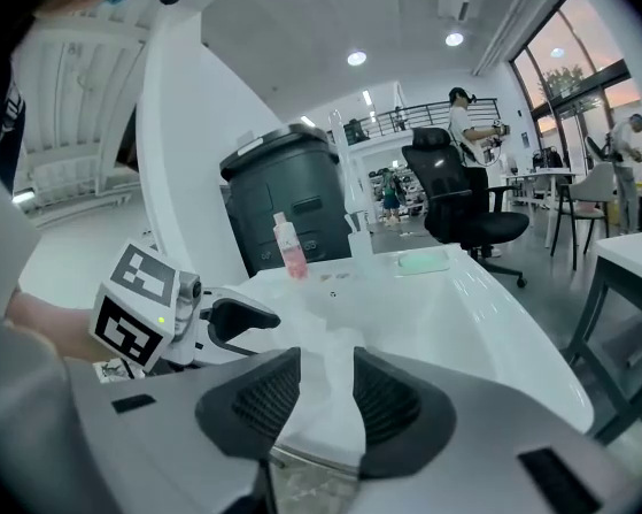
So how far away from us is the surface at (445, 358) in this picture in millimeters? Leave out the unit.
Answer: 246
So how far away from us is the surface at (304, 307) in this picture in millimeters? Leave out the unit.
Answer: 467
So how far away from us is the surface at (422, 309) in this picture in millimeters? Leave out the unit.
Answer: 369
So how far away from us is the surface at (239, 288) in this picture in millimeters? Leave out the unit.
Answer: 579
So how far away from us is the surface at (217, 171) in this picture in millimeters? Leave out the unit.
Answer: 694
